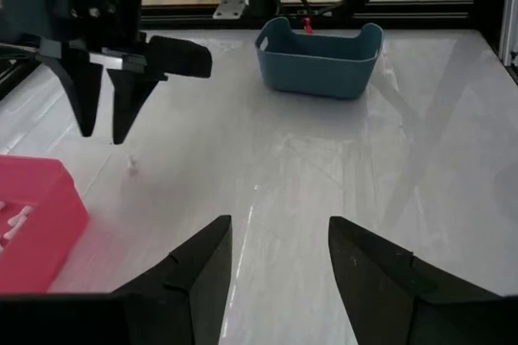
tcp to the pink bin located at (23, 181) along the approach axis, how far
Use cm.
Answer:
18 centimetres
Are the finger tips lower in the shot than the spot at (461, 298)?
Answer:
no
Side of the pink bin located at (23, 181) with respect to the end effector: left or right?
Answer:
left
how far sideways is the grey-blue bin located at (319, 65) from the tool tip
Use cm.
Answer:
7 centimetres to the right
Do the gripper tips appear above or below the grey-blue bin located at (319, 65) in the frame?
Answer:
below
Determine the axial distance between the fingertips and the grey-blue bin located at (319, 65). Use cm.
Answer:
29 centimetres
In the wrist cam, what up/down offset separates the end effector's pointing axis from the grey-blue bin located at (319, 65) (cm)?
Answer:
5 centimetres up
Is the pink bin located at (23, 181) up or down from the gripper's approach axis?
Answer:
down
